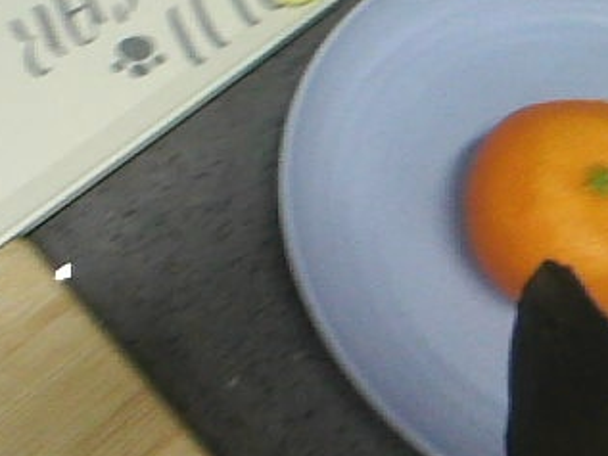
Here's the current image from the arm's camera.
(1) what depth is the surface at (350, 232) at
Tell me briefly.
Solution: 0.335 meters.
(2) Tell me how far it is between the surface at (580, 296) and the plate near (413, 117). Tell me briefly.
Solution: Close to 0.261 meters.
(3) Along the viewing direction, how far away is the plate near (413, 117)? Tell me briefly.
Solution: That's 0.357 meters.
